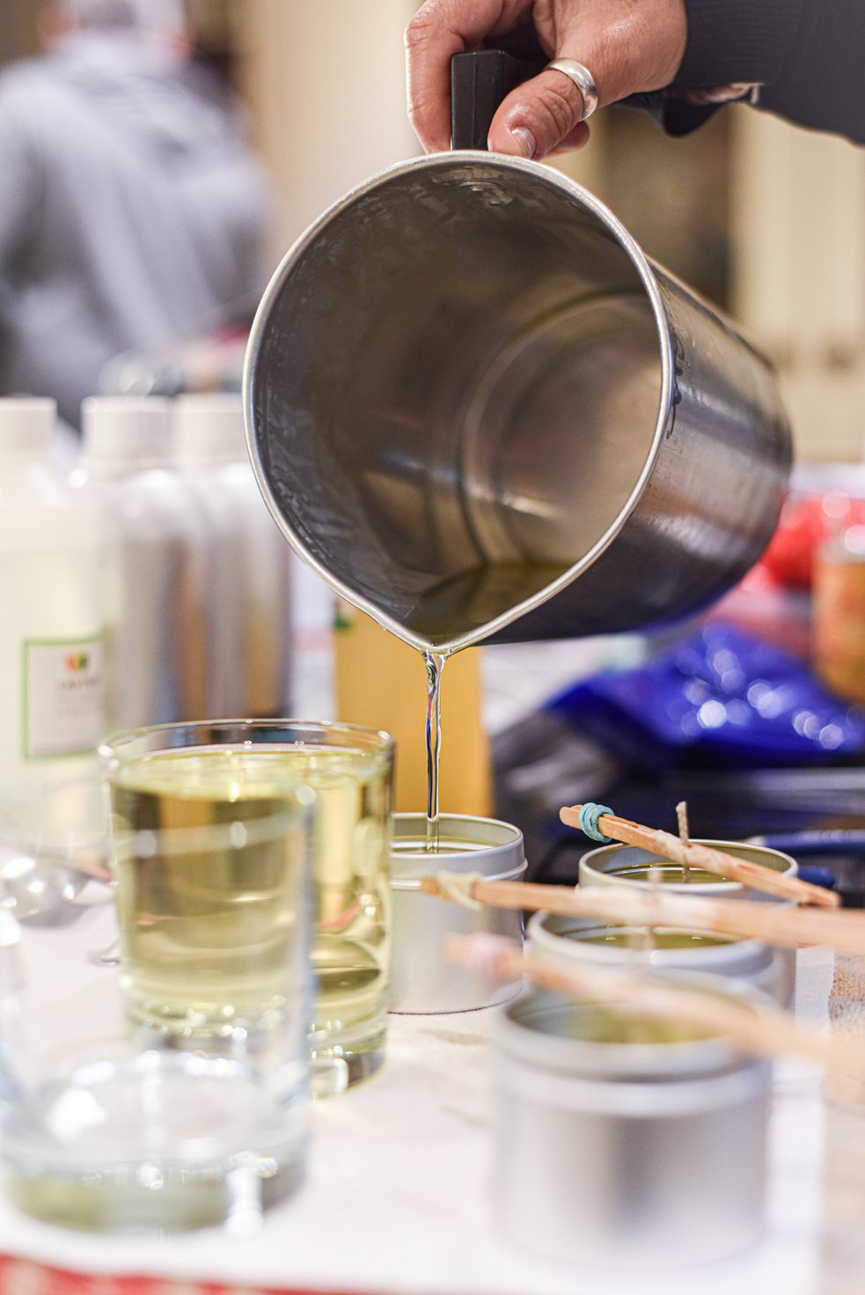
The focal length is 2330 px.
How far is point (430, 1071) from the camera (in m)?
0.672
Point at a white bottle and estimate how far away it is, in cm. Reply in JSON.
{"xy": [148, 565], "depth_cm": 91.5}
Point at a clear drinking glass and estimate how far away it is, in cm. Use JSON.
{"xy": [238, 935], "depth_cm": 60.8}
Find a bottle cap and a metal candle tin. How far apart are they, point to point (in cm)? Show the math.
Bottle cap: pixel (126, 431), depth ≈ 93.4 cm
Metal candle tin: pixel (625, 1140), depth ≈ 56.0 cm
Difference in the image plane ≈ 26.5 cm
Depth difference = 93.4 - 56.0 = 37.4 cm
Distance = √(difference in the image plane² + depth difference²) = √(26.5² + 37.4²) = 45.8 cm
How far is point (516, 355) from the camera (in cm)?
95.9
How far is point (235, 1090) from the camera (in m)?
0.612
